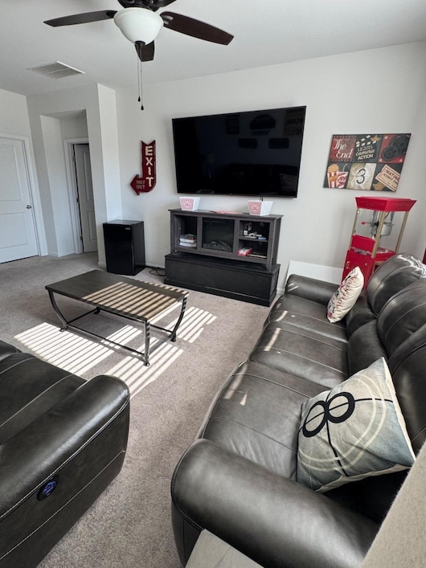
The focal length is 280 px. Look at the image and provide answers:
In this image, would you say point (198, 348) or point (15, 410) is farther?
point (198, 348)

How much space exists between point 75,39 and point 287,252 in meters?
3.06

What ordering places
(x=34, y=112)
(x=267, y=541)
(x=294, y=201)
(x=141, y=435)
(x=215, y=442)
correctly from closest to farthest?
(x=267, y=541), (x=215, y=442), (x=141, y=435), (x=294, y=201), (x=34, y=112)

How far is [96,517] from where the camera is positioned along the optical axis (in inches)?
49.2

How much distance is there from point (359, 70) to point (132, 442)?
3662 millimetres

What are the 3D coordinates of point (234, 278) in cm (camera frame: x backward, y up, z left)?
(-335, 8, -24)

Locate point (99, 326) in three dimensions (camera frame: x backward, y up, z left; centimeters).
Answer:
(-269, -40, 110)

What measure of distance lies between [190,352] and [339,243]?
2.09 meters

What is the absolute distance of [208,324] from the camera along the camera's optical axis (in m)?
2.81

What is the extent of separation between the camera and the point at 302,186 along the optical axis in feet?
10.5

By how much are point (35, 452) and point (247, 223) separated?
9.98ft

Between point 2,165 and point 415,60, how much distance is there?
5.34 meters

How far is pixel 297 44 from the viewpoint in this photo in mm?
2515

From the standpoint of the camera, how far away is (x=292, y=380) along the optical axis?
4.68 feet

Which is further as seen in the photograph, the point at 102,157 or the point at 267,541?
the point at 102,157

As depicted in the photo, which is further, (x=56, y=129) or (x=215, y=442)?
(x=56, y=129)

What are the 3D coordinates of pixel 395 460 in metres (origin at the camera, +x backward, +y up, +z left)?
(-0.79, -0.45, -0.47)

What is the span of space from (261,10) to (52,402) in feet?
9.47

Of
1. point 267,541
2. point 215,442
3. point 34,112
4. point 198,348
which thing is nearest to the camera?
point 267,541

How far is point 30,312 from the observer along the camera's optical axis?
2855 millimetres

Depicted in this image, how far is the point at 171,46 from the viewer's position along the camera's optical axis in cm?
251

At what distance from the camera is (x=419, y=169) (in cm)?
270

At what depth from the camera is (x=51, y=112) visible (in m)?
4.03
